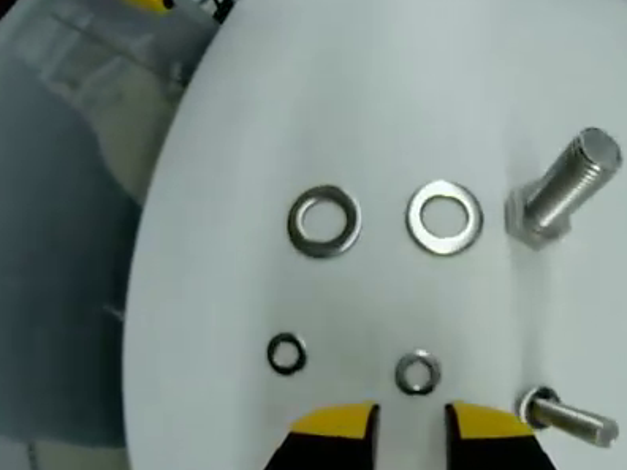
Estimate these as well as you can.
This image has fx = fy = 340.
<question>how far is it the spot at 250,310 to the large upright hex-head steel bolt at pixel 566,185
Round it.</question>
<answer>The distance from the spot at 250,310 to the large upright hex-head steel bolt at pixel 566,185 is 14 cm.</answer>
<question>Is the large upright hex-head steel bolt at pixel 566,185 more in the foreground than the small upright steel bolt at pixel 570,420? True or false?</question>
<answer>false</answer>
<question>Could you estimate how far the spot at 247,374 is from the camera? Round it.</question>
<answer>The photo places the spot at 247,374 at a depth of 14 cm.</answer>
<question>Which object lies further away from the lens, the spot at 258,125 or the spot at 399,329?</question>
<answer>From the camera's viewpoint, the farther of the spot at 258,125 and the spot at 399,329 is the spot at 258,125.</answer>
